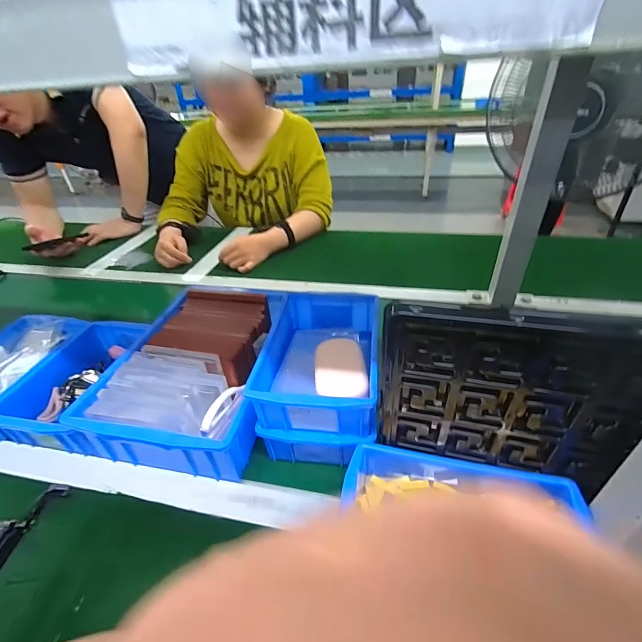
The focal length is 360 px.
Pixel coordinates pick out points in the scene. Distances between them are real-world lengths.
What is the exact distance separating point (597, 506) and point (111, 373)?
0.519m

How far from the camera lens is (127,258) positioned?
37.72 inches

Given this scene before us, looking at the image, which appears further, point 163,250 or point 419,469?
point 163,250

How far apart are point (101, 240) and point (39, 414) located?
0.685 m

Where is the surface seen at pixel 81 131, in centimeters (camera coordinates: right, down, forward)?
(-73.7, -58.2, 109.4)

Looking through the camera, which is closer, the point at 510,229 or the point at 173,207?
the point at 510,229

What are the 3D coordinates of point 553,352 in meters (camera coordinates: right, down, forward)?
(0.154, 0.021, 0.236)

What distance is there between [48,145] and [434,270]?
120.8 cm

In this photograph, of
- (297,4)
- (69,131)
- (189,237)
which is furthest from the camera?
(69,131)

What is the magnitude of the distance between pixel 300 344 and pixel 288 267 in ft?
1.405

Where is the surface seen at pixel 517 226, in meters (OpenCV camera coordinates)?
(0.308, -0.148, 0.558)

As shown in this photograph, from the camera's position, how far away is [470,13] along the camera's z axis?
0.138 meters

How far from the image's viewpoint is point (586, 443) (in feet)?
0.933

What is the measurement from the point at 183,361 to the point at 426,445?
30.8 centimetres

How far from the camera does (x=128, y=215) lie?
41.55 inches

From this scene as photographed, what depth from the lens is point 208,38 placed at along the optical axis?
0.161 metres

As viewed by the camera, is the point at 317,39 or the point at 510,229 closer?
the point at 317,39

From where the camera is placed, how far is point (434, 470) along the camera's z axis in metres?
0.359

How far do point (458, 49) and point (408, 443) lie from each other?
0.309 meters

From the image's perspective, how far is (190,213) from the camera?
1066 mm

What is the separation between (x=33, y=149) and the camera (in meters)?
1.085

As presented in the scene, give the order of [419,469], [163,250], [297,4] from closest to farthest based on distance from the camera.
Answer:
1. [297,4]
2. [419,469]
3. [163,250]

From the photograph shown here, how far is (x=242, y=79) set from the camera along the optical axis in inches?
32.93
